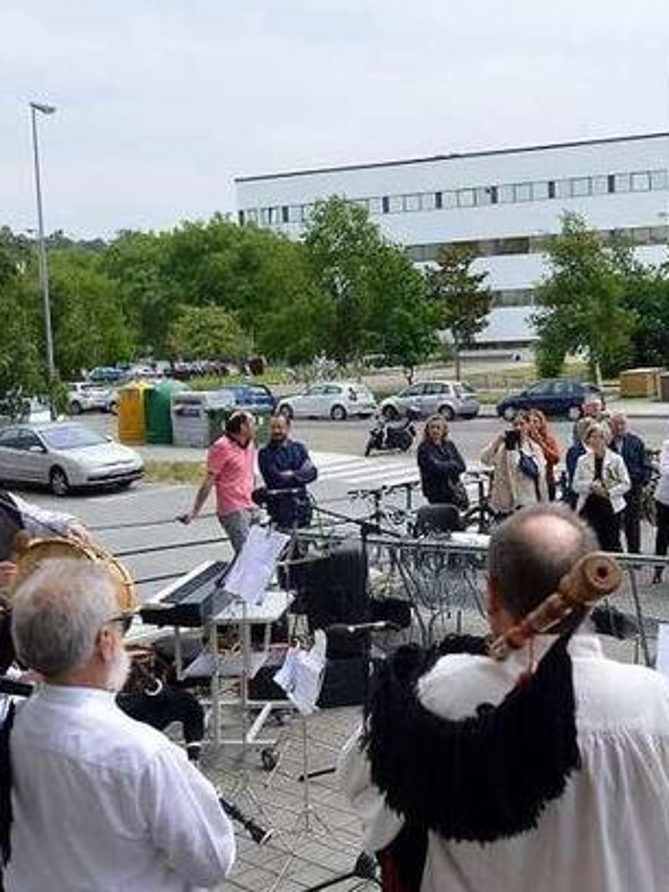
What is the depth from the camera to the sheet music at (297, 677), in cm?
502.0
